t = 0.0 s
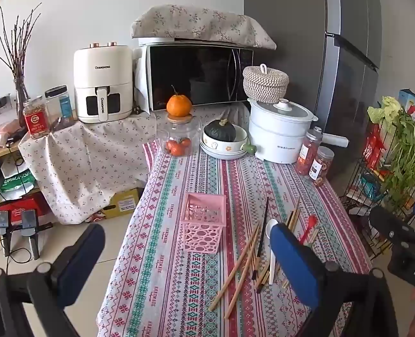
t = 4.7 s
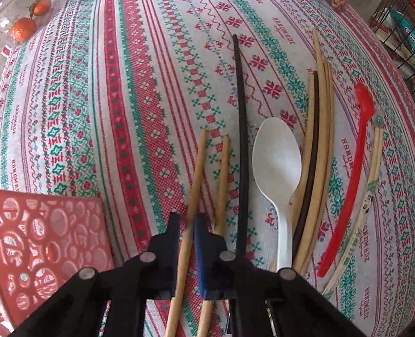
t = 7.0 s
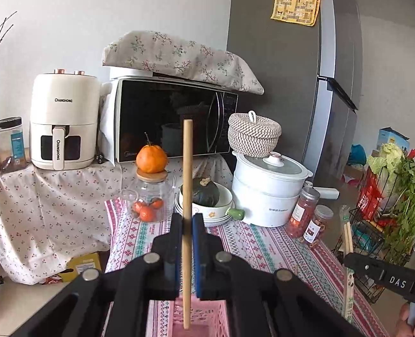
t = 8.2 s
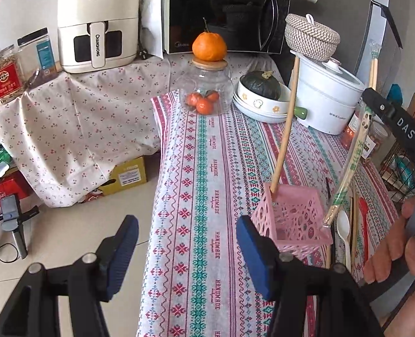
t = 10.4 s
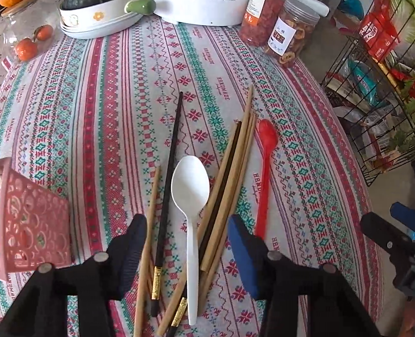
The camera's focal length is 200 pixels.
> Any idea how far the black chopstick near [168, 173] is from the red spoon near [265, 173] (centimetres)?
10.2 centimetres
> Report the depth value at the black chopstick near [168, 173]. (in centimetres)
18.8 centimetres
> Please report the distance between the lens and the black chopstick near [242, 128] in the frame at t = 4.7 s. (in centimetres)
13.4 centimetres
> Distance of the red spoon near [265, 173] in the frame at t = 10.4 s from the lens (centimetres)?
20.7 centimetres
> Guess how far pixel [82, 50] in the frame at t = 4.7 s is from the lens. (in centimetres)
14.9 centimetres
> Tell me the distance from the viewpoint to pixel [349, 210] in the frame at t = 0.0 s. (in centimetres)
59.9 centimetres
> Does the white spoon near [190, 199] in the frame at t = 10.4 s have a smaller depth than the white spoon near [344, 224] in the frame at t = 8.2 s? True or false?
true
